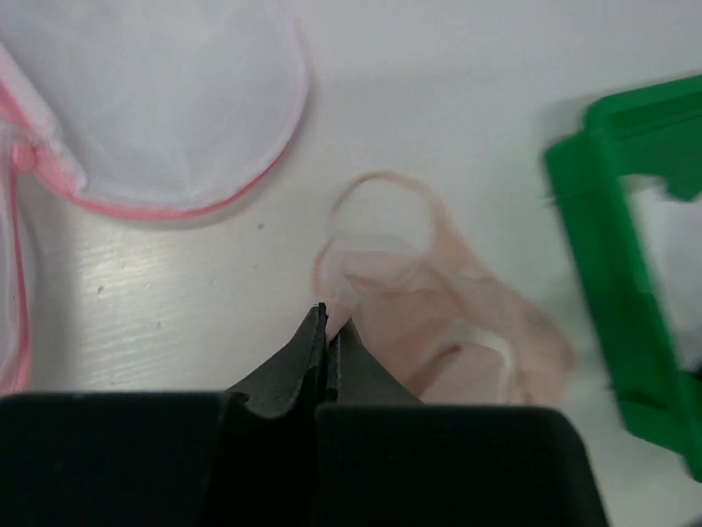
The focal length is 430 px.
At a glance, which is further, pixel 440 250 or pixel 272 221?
pixel 440 250

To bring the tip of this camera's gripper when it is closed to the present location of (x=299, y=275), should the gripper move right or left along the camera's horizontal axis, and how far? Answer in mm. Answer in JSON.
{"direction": "left", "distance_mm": 23}

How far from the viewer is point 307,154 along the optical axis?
10.13 inches

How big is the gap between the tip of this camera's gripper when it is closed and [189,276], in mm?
115

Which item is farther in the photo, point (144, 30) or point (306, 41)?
point (306, 41)

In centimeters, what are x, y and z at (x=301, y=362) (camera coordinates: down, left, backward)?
(2.1, 1.1, -9.5)

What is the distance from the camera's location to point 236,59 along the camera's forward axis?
9.75 inches

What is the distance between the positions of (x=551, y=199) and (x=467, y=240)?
3.08 inches

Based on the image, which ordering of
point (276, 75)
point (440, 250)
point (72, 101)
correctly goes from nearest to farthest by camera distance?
point (72, 101), point (276, 75), point (440, 250)

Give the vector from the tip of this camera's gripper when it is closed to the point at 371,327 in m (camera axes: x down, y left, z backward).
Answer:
(0.019, -0.019, -0.108)

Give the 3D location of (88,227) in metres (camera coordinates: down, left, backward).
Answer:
(-0.020, 0.134, -0.218)

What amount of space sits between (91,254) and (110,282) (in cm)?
1.7

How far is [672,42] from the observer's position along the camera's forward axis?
36.4cm

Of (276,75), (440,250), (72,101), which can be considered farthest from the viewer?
(440,250)

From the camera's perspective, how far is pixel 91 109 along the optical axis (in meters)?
0.221

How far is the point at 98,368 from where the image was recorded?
0.704 ft

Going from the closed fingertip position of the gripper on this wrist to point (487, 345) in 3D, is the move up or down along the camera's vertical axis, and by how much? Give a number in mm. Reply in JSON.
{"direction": "down", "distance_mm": 33}

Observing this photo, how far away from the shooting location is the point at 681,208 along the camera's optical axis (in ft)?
0.991

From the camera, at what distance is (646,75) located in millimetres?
351

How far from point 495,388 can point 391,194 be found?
14.1 cm

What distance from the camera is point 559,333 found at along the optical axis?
0.993 ft

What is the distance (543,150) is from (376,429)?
327 mm

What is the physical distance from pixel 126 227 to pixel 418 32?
0.731 feet

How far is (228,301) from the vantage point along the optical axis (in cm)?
23.6

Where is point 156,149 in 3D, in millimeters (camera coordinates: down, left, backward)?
(-61, 101, -224)

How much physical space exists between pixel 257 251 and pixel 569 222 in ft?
0.707

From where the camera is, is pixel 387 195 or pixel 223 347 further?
pixel 387 195
